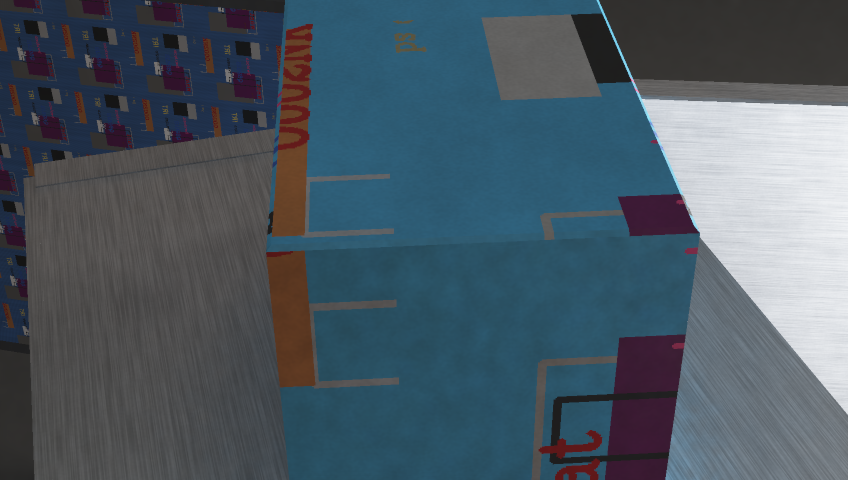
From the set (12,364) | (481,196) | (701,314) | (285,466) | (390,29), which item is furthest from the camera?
(12,364)

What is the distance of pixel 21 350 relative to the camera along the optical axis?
3.425ft

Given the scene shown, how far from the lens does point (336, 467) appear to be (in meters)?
0.210

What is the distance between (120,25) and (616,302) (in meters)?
0.703

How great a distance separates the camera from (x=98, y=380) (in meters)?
0.308

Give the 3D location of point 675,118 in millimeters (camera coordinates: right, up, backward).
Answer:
(88, 42, -431)

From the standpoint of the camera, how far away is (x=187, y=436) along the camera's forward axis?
0.291 meters

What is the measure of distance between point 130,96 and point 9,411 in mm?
460

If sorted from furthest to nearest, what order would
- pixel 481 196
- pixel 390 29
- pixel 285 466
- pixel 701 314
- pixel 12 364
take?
pixel 12 364
pixel 701 314
pixel 285 466
pixel 390 29
pixel 481 196

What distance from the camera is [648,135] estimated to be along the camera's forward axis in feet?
0.689

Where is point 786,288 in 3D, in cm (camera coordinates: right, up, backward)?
(13.7, -1.8, -46.8)

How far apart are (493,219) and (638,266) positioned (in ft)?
0.077

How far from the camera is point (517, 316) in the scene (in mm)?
194

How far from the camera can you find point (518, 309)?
0.193m

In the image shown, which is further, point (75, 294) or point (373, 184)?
point (75, 294)

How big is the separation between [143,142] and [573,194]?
73.2cm

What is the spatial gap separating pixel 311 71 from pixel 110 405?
11.4cm

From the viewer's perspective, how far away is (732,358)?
31.2 cm

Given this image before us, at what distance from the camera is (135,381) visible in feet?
1.009

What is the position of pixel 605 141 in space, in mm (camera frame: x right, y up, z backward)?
(31, 17, -209)

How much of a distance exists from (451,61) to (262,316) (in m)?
0.119

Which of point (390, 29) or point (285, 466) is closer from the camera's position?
point (390, 29)

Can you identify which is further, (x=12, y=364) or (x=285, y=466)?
(x=12, y=364)
